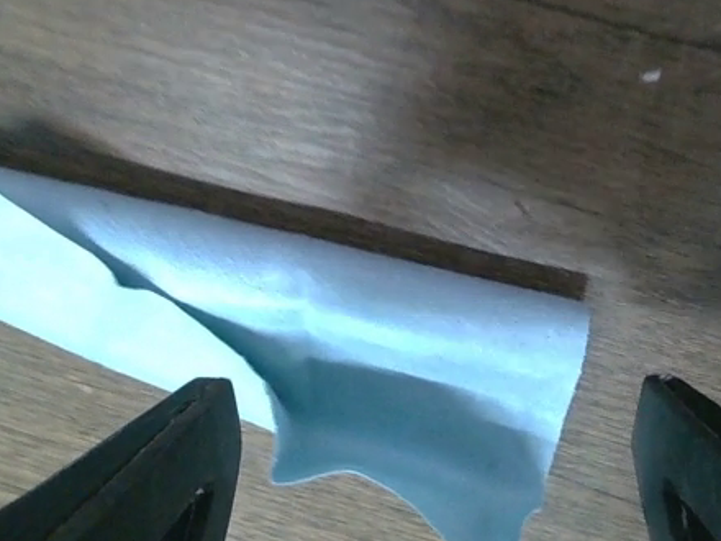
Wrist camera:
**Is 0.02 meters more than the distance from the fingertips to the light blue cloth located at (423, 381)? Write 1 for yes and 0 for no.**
0

